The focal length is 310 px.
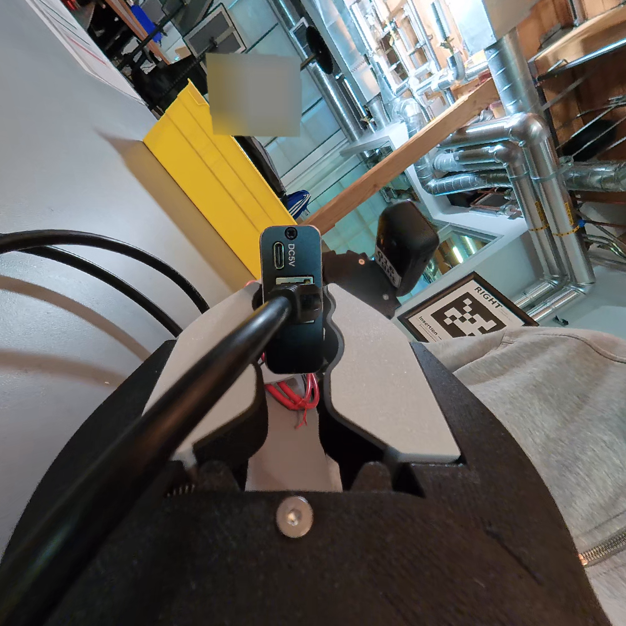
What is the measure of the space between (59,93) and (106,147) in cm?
5.6

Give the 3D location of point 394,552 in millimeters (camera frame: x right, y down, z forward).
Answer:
(12, 35, 47)

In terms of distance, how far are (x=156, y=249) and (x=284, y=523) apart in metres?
0.250

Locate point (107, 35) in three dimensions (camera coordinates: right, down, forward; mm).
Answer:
(-1832, -2465, 2606)

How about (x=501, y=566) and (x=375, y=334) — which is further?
(x=375, y=334)

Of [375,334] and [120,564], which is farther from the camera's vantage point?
[375,334]

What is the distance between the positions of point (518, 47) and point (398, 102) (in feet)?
6.832

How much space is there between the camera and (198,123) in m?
0.400

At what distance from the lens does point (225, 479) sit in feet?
0.191

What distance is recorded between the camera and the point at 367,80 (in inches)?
181.96

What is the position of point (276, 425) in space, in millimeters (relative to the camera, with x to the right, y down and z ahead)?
(-30, 89, 246)

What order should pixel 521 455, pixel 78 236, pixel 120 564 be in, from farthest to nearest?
pixel 78 236 → pixel 521 455 → pixel 120 564

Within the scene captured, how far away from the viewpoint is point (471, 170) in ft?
10.863

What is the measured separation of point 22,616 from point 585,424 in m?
0.397

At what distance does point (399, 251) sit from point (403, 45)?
4.915 m

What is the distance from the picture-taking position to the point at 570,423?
0.309 meters

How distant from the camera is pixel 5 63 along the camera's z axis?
221 millimetres

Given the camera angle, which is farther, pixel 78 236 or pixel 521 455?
pixel 78 236

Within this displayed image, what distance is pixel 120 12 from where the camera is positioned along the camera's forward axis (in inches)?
88.32

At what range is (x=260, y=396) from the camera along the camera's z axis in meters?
0.075

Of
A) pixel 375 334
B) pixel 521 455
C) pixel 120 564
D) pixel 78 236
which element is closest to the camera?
pixel 120 564

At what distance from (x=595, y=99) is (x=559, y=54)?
699mm

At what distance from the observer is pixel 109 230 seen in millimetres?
205
